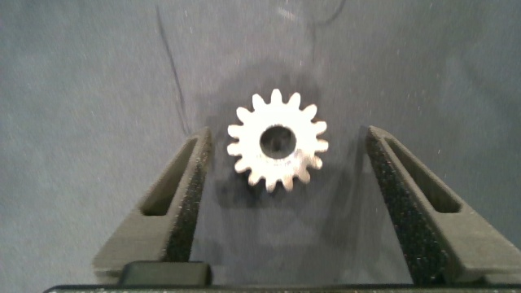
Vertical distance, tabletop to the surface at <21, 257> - 0 mm
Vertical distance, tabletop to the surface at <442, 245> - 68 mm
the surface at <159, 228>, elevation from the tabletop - 65 mm
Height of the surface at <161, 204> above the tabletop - 49 mm
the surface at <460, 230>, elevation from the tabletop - 66 mm
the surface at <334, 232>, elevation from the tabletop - 0 mm
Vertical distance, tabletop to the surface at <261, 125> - 25 mm
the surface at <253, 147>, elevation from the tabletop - 25 mm
